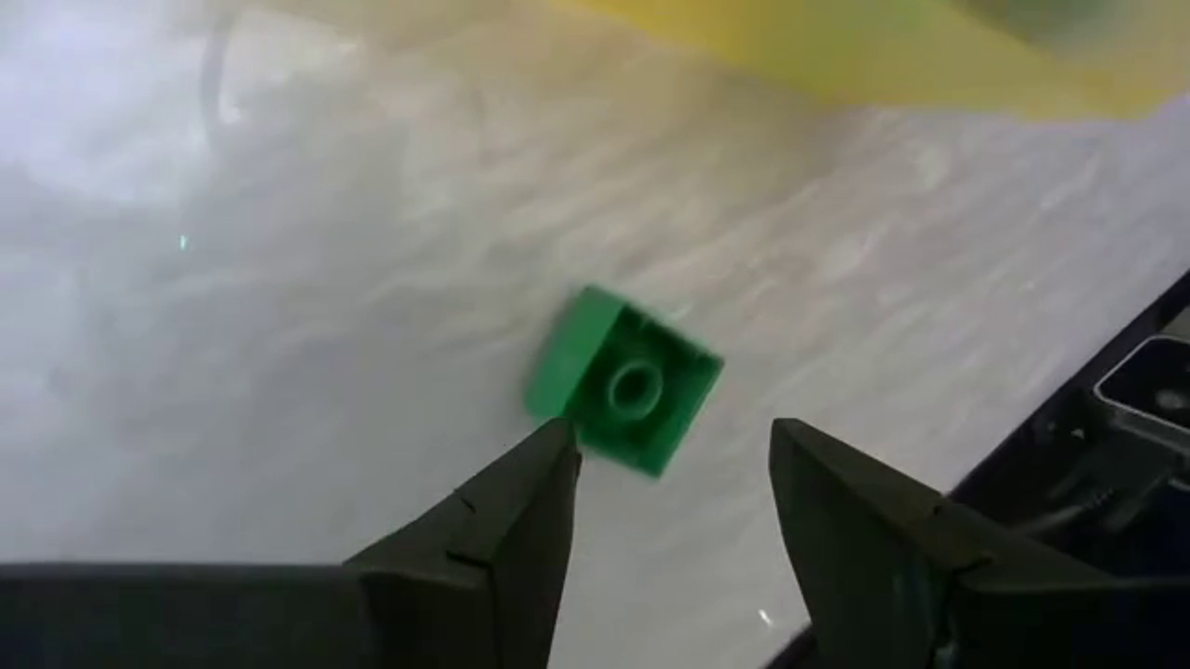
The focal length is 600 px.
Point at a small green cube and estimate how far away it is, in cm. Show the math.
Position in the image: (625, 374)
Edge pixels: (586, 442), (655, 321)
Size in pixels = √((655 − 586)² + (442 − 321)²) = 139 px
True size ≈ 3.4 cm
Distance = focal length × true size / size in pixels = 600 × 3.4 / 139 = 14.7 cm
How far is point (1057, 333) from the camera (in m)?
0.246
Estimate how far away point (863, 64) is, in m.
0.162
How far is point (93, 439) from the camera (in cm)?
11.3
